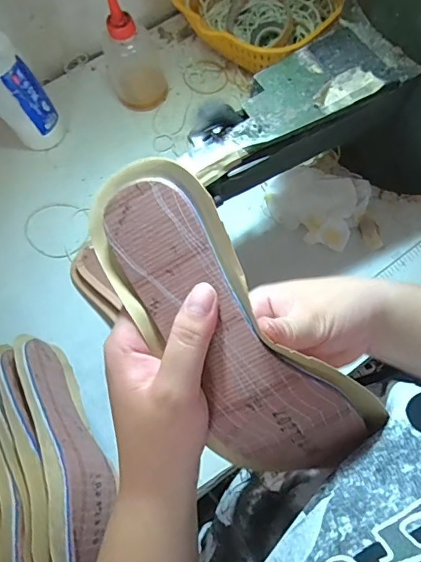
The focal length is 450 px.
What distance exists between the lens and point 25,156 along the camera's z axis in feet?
1.870

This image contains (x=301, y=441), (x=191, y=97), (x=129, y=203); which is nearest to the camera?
(x=129, y=203)

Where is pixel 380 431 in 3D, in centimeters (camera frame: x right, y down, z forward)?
(10.3, 9.0, 26.7)

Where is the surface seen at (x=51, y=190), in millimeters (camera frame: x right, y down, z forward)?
(-186, -109, 558)

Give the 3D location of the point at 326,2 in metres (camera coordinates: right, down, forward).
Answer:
(0.148, -0.358, 0.547)

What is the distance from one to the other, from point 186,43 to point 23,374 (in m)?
0.456

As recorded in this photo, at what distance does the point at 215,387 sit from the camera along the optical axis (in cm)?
26.4

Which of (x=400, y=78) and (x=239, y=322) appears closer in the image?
(x=239, y=322)

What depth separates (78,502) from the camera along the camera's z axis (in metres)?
0.393

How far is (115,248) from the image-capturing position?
260 millimetres

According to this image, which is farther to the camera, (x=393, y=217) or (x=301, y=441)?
(x=393, y=217)

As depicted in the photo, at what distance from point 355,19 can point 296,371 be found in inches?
12.36

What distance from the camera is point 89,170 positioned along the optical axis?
562 millimetres

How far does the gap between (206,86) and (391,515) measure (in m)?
0.518

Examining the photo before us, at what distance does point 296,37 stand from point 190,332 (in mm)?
447

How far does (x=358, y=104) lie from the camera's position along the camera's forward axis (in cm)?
34.6

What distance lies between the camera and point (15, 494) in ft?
1.269

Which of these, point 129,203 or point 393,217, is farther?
point 393,217

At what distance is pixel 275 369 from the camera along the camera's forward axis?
9.88 inches

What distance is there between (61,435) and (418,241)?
0.413 metres

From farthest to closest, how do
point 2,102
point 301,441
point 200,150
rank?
point 2,102 → point 200,150 → point 301,441

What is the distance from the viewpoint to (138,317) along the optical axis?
0.267 m

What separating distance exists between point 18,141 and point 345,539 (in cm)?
54.5
